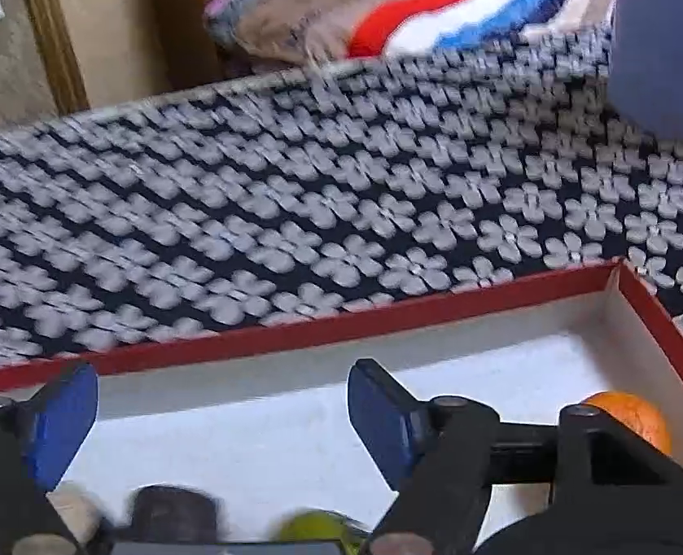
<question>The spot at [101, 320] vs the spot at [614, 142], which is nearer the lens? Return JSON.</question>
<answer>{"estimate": "spot at [101, 320]"}</answer>
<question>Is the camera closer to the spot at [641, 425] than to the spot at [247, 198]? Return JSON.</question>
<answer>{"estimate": true}</answer>
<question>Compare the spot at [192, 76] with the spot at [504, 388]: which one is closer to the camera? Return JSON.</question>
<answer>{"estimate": "spot at [504, 388]"}</answer>
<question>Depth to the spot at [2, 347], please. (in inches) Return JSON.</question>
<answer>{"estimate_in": 11.2}</answer>
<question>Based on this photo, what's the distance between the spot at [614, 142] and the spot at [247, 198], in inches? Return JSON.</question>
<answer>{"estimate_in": 10.6}</answer>
